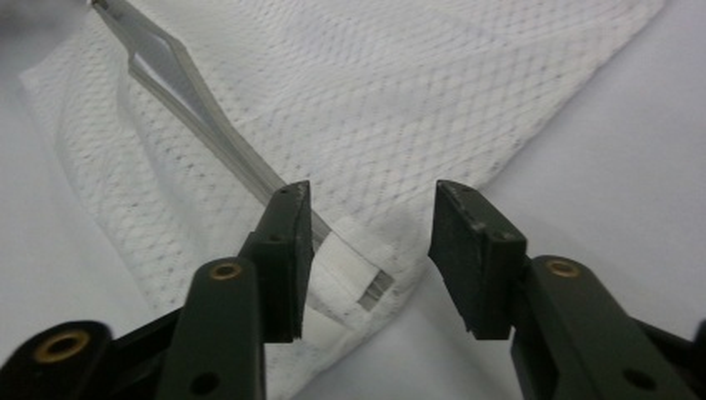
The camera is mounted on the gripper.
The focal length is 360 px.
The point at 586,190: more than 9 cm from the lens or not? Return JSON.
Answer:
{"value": true}
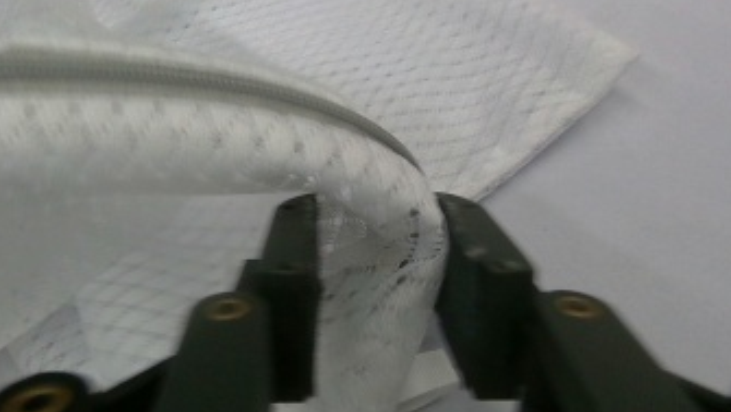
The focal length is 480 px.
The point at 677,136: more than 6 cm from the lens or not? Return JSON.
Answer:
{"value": true}
